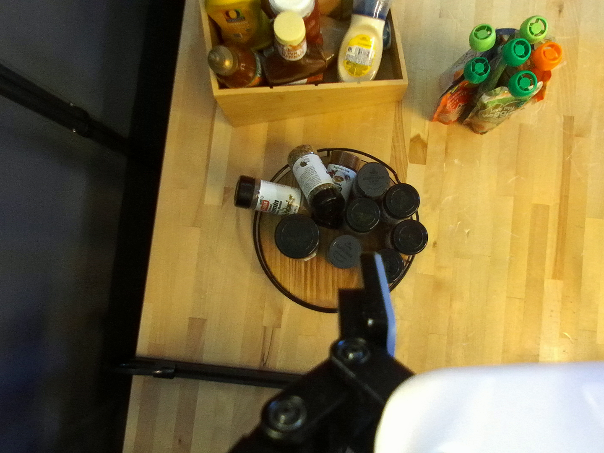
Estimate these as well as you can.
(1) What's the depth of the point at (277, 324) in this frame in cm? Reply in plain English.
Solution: Along the camera's viewing axis, the point at (277, 324) is 67.2 cm out.
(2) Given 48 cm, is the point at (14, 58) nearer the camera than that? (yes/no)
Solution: no
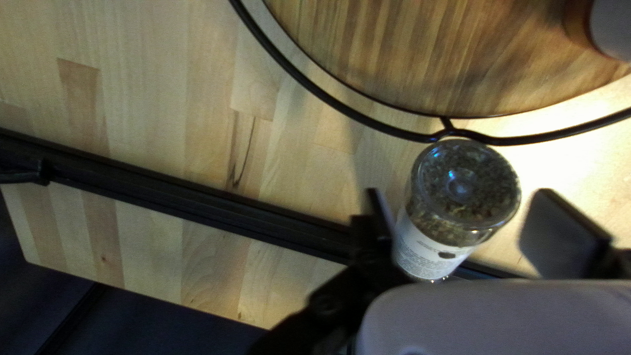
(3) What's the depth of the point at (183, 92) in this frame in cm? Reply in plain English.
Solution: Along the camera's viewing axis, the point at (183, 92) is 21.7 cm out.
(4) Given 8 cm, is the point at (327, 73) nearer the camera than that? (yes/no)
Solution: no
